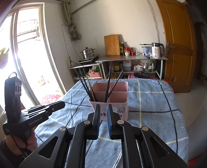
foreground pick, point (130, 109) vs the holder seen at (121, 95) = the holder seen at (121, 95)
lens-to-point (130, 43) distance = 52.9 inches
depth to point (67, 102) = 19.3 inches
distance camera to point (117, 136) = 2.6 inches
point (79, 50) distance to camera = 68.4 inches
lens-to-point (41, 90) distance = 107.9 inches
